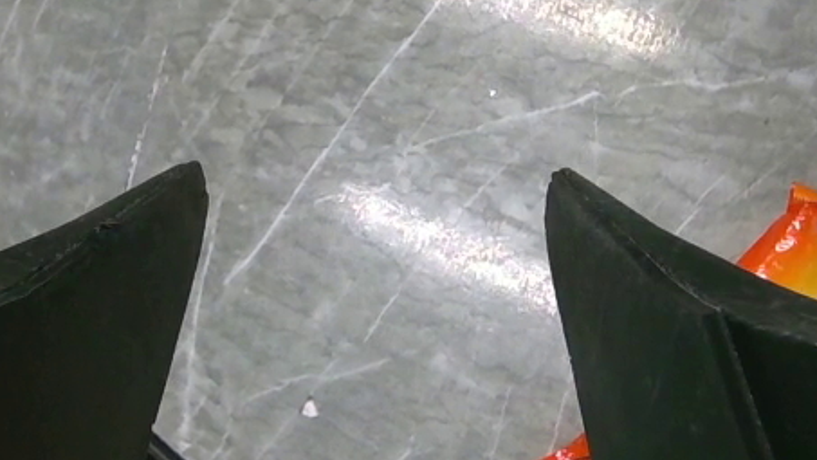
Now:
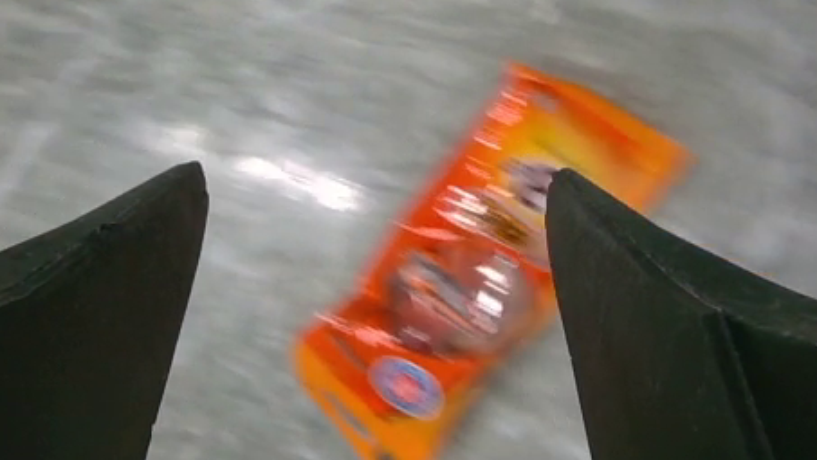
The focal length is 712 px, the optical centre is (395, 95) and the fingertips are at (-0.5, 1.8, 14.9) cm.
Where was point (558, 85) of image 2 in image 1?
out of view
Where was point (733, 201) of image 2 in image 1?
out of view
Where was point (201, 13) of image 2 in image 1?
[439, 109]
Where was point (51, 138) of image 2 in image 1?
[291, 221]
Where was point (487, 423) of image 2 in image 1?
out of view
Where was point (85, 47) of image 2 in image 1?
[328, 138]
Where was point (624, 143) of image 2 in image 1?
out of view
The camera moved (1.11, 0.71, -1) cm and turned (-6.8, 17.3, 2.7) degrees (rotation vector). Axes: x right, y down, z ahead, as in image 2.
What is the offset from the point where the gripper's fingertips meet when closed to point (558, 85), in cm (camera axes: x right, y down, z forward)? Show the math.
Match in image 1: out of view, so can't triangulate
Estimated depth ≈ 26.6 cm
Right of the camera = (x − centre x) × depth / focal length = (558 − 395) × 26.6 / 712 = 6.1 cm
Down from the camera = (y − centre y) × depth / focal length = (85 − 95) × 26.6 / 712 = -0.4 cm
From the fingertips = (right, down, depth) − fingertips = (6.1, -0.4, 26.6) − (-0.5, 1.8, 14.9) = (6.6, -2.2, 11.7) cm
Between the fingers? no
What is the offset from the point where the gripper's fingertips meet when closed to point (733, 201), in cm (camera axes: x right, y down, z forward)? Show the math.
Match in image 1: out of view, so can't triangulate
Estimated depth ≈ 27.0 cm
Right of the camera = (x − centre x) × depth / focal length = (733 − 395) × 27.0 / 712 = 12.8 cm
Down from the camera = (y − centre y) × depth / focal length = (201 − 95) × 27.0 / 712 = 4.0 cm
From the fingertips = (right, down, depth) − fingertips = (12.8, 4.0, 27.0) − (-0.5, 1.8, 14.9) = (13.3, 2.2, 12.1) cm
Between the fingers? no
